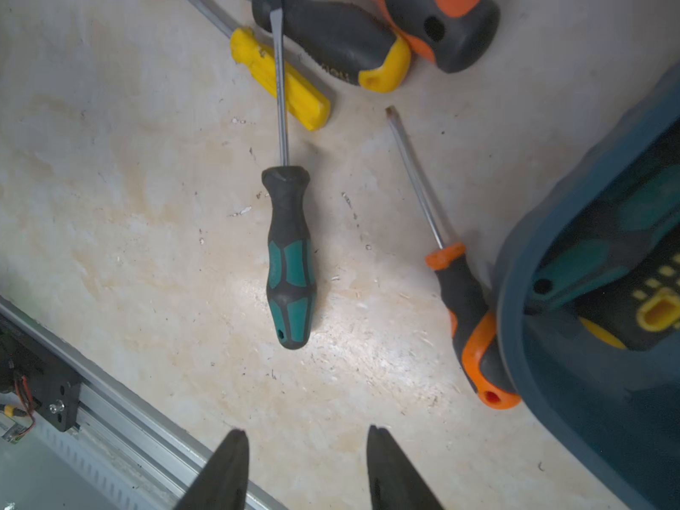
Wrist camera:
Measured from the camera, pixel 48,60 is 20.5 centimeters away.
By my estimate, pixel 454,168 is 15.6 centimeters from the camera.
Going straight from pixel 478,316 to pixel 325,62 covers 13.7 centimeters.
In camera coordinates, pixel 448,447 has a depth of 17.8 centimeters.
Pixel 191,185 is more remote from the camera than pixel 478,316 by 4.9 centimeters.
The distance from the camera to pixel 325,62 is 14.5 centimeters.
